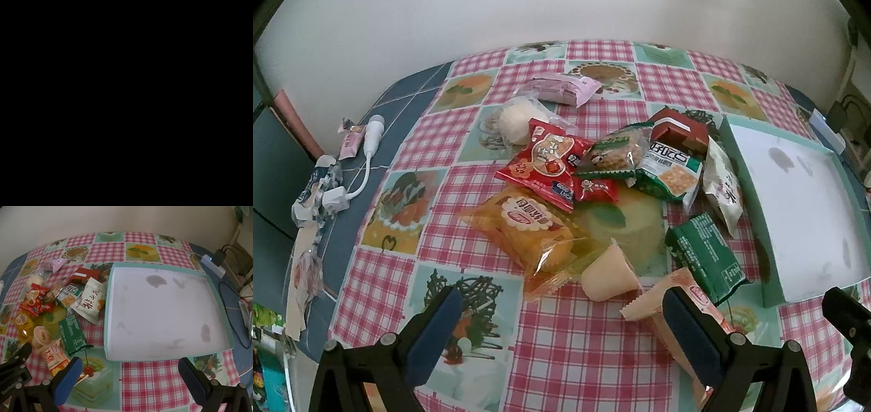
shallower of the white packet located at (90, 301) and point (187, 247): the white packet located at (90, 301)
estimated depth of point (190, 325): 22.1 centimeters
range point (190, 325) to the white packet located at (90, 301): 21.3 centimeters
